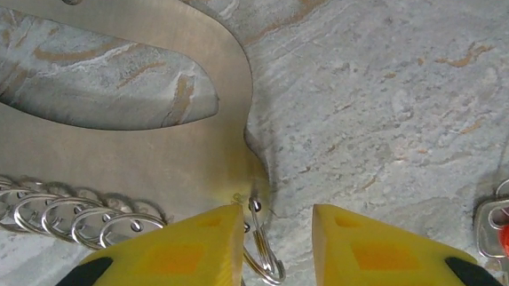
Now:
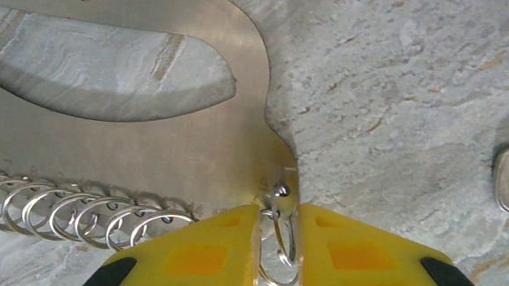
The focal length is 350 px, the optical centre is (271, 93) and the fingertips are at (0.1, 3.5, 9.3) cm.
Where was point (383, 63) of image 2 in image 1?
[377, 127]
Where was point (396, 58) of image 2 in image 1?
[389, 123]
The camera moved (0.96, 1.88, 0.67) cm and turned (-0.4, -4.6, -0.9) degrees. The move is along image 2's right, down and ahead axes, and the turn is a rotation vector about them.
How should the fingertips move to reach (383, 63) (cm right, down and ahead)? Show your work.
In image 1: (377, 127)
Lens distortion: small
Without the rotation = (377, 127) rotated by (0.4, 4.6, 0.9) degrees = (408, 127)
Disparity in y = 127 - 63 = 64 px
Pixels from centre = 127 - 93 = 34 px
Depth = (focal length * move down - pixels from centre * move ahead) / disparity = (350 * 1.88 - 34 * 0.67) / 64 = (658 - 22.78) / 64 = 635.22 / 64 = 9.9 cm
Right of the camera = (x - centre x) * depth / focal length = (383 - 271) * 9.9 / 350 = 3.2 cm
Down from the camera = (y - centre y) * depth / focal length = (63 - 93) * 9.9 / 350 = -0.8 cm
Offset = (right, down, depth) - fingertips = (3.2, -0.8, 9.9) - (0.1, 3.5, 9.3) = (3.1, -4.3, 0.6) cm
Between the fingers? no
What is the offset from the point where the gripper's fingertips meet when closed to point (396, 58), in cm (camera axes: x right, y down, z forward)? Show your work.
In image 1: (389, 123)
Lens distortion: small
Without the rotation = (389, 123) rotated by (0.4, 4.6, 0.9) degrees = (421, 124)
Disparity in y = 124 - 58 = 66 px
Pixels from centre = 124 - 93 = 31 px
Depth = (focal length * move down - pixels from centre * move ahead) / disparity = (350 * 1.88 - 31 * 0.67) / 66 = (658 - 20.77) / 66 = 637.23 / 66 = 9.7 cm
Right of the camera = (x - centre x) * depth / focal length = (396 - 271) * 9.7 / 350 = 3.5 cm
Down from the camera = (y - centre y) * depth / focal length = (58 - 93) * 9.7 / 350 = -1.0 cm
Offset = (right, down, depth) - fingertips = (3.5, -1.0, 9.7) - (0.1, 3.5, 9.3) = (3.4, -4.5, 0.4) cm
Between the fingers? no
